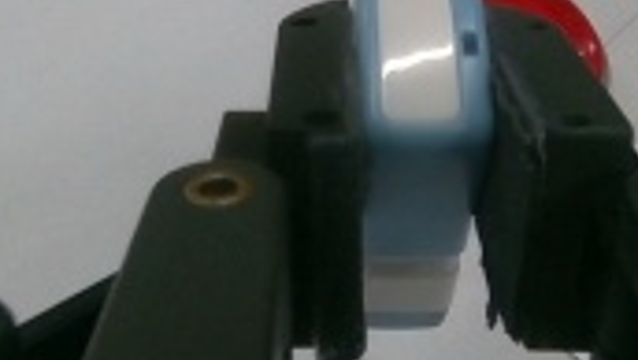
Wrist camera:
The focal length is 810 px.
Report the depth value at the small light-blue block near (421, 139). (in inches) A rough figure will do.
Estimated at 4in.

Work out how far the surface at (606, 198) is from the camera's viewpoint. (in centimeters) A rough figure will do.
Maybe 8cm.

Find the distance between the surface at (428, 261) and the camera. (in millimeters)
Depth: 113mm.

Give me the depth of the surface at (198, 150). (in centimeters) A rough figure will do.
Roughly 23cm from the viewpoint.

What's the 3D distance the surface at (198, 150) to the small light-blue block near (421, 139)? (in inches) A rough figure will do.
Estimated: 5in.

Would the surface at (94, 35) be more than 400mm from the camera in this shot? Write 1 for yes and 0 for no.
0

